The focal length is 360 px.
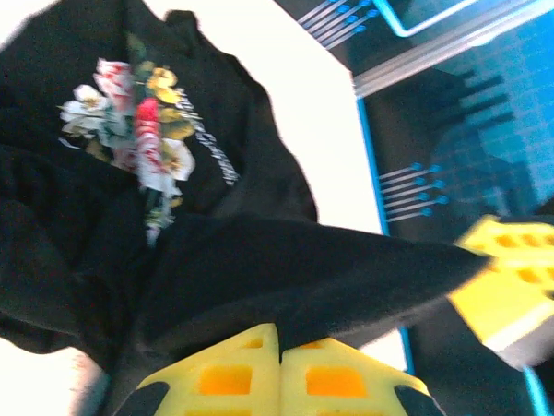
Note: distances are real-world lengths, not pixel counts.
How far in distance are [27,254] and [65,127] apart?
4.60 inches

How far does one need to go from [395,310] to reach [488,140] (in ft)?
2.60

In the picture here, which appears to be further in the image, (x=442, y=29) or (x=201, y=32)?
(x=442, y=29)

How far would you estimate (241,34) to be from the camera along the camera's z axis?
55.4 cm

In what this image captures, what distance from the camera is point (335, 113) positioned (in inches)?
30.04

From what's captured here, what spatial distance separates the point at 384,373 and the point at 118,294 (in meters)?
0.22

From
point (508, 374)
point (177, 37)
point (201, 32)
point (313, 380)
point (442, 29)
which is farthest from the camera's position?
point (442, 29)

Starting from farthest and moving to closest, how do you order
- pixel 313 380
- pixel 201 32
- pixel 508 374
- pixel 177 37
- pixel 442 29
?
pixel 442 29, pixel 508 374, pixel 201 32, pixel 177 37, pixel 313 380

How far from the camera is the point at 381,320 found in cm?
9.6

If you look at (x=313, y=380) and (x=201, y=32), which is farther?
(x=201, y=32)

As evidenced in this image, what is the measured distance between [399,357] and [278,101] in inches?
21.52

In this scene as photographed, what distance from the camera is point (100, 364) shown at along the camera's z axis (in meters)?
0.26

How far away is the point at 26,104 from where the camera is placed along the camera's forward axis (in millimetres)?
251

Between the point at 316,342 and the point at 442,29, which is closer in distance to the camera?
the point at 316,342

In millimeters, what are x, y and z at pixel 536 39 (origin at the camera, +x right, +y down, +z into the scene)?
(524, -341, 725)

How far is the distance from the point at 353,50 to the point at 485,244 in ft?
2.55

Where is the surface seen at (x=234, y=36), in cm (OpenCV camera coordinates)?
(-6.3, -25.6, 53.6)

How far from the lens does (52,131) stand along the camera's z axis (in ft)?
0.84

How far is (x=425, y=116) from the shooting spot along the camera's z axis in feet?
2.77

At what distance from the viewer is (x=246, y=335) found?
0.08m

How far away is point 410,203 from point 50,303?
2.516ft

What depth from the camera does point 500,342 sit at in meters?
0.15

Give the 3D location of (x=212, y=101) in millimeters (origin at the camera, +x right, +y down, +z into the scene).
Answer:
(-76, -125, 422)
